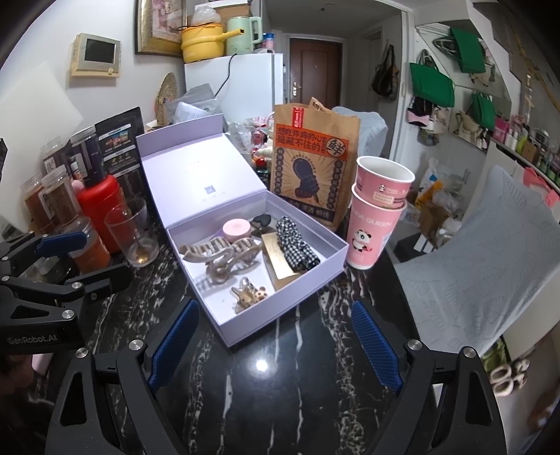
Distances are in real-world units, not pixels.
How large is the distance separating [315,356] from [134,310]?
11.12 inches

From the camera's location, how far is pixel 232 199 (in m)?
0.41

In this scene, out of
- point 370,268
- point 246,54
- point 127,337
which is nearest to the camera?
point 127,337

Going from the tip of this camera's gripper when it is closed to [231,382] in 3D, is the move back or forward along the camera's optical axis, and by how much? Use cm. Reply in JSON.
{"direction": "forward", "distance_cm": 8.5}

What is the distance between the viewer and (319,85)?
9.859ft

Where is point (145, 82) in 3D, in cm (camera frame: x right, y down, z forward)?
(-55.5, -66.8, 61.0)

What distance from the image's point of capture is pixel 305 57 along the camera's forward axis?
2.66 metres

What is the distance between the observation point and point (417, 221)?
160.3 centimetres

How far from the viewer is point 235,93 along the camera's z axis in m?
0.89

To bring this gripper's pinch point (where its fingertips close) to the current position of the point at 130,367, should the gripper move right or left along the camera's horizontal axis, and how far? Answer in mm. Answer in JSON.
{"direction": "left", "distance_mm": 56}

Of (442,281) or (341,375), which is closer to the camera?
(341,375)

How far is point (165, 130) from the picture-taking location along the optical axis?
401 millimetres

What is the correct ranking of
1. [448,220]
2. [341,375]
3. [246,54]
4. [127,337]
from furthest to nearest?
[448,220] > [246,54] > [127,337] > [341,375]

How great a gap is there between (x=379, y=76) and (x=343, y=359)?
236.5 cm

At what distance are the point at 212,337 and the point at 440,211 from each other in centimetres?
186.8

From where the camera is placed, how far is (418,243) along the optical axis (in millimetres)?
1250

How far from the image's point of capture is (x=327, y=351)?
0.24 meters

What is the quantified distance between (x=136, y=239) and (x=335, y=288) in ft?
1.12

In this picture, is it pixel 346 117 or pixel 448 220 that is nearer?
pixel 346 117

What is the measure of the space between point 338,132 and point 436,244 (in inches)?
57.57

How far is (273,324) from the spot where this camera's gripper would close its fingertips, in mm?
170

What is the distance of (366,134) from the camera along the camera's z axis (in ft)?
1.80

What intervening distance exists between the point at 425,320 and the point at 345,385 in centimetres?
49.9

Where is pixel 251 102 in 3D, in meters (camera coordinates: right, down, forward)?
(-0.121, -0.686, 0.922)

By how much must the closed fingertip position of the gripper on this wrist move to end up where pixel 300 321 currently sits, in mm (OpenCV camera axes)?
(34, 77, 152)

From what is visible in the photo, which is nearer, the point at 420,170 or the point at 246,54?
the point at 246,54

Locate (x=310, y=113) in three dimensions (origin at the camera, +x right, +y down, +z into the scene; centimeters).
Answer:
(5.8, -20.7, 30.9)
